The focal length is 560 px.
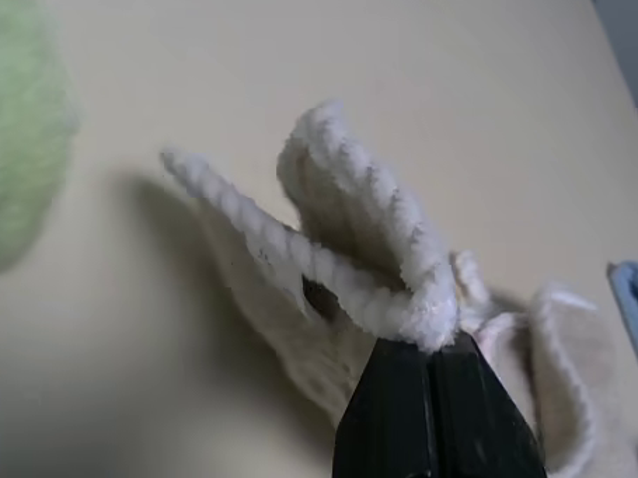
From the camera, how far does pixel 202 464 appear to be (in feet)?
0.64

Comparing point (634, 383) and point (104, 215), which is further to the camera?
point (634, 383)

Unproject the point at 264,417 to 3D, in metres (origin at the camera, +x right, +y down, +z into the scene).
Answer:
(-0.021, 0.070, 0.217)

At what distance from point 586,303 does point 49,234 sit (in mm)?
303

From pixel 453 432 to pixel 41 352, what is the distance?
147 millimetres

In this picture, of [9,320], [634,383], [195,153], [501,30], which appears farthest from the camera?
[501,30]

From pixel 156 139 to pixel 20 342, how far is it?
0.338 feet

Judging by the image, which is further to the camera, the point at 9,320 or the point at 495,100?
the point at 495,100

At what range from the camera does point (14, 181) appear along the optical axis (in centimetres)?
15.6

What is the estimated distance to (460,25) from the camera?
535 millimetres

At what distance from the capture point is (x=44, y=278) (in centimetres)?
19.1

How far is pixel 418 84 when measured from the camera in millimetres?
423

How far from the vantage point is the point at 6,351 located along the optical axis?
0.17 meters

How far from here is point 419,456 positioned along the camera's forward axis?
74 mm

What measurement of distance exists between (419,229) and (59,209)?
14.4 cm

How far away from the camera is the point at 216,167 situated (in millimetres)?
259

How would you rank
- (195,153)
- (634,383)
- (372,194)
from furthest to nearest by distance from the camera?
(634,383) > (195,153) > (372,194)

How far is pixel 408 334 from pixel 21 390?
13.0cm

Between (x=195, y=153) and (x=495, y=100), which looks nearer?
(x=195, y=153)

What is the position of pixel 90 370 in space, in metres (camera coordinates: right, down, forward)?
(-0.075, 0.044, 0.186)

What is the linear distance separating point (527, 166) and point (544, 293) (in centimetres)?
20.3

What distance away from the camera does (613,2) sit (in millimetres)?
1328

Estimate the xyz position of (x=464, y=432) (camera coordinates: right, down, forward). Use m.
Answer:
(0.021, 0.028, 0.079)
